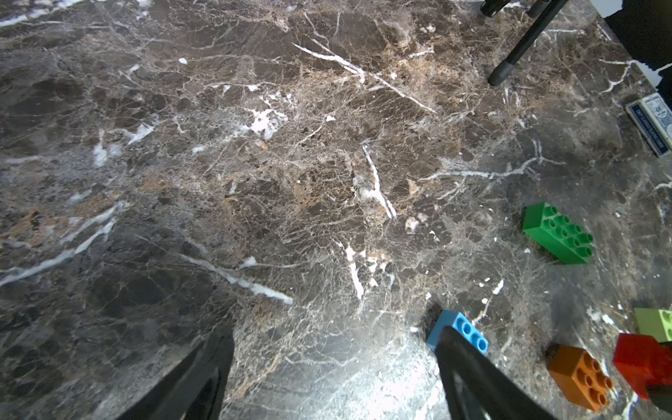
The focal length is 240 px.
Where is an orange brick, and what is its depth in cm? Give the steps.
Location: (577, 373)
Edge pixels: (562, 391), (599, 364)
Apparent size = sqrt((599 - 562)**2 + (391 - 364)**2) = 46 px
True size ~ 4.0 cm
Depth = focal length * true size / apparent size = 240 * 4.0 / 46 = 20.9 cm
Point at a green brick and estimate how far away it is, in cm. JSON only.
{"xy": [549, 228], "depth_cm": 23.7}
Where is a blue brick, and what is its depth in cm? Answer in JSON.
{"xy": [451, 318], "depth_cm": 18.8}
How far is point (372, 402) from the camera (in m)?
0.170
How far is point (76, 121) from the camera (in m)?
0.171
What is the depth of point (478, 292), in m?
0.219
